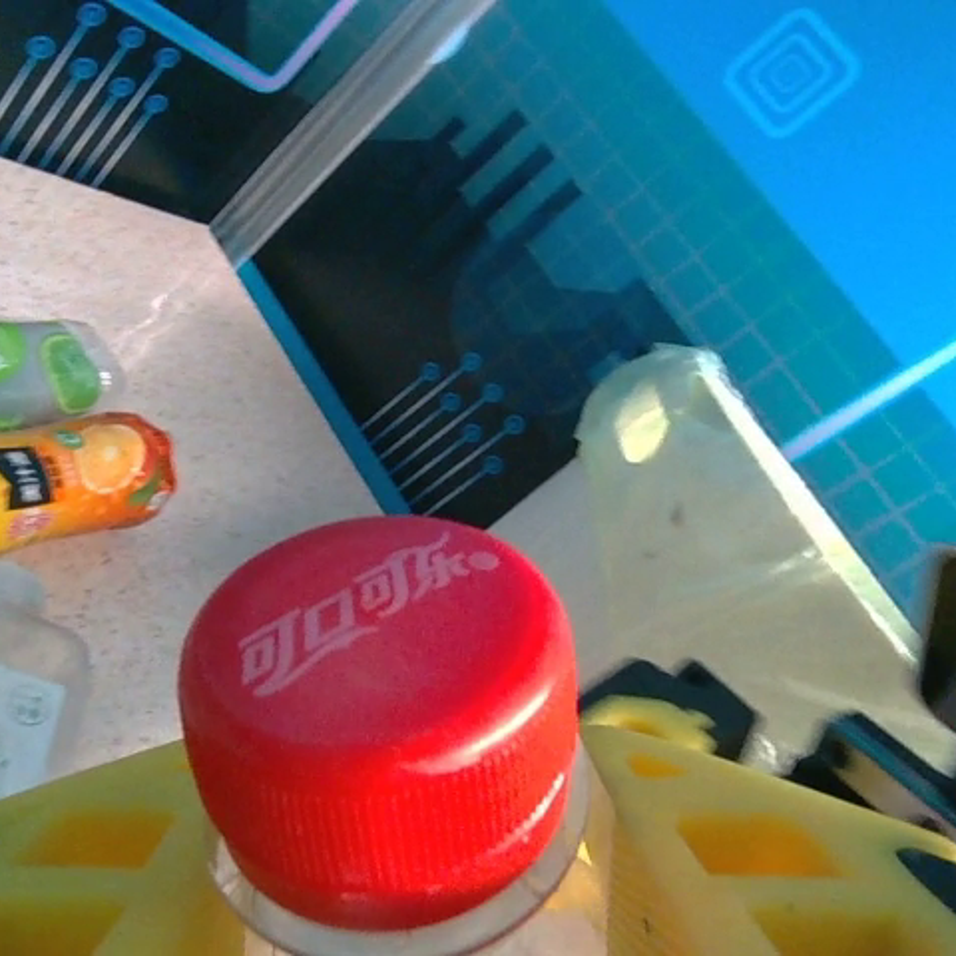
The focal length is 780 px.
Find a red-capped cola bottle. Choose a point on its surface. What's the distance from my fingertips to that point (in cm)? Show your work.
Where the fingertips would meet: at (426, 761), depth: about 9.3 cm
Red-capped cola bottle: at (377, 688), depth: about 5.5 cm
Ahead = object depth - fingertip depth = 5.5 - 9.3 = -3.8 cm
Right of the fingertips: about -0.4 cm
Down from the fingertips: about -1.9 cm
Distance = sqrt(ahead^2 + right^2 + down^2) = sqrt((-3.8)^2 + (-0.4)^2 + (-1.9)^2) = 4.3 cm
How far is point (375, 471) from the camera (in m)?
0.760
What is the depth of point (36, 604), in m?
0.334
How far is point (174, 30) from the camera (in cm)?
59.2
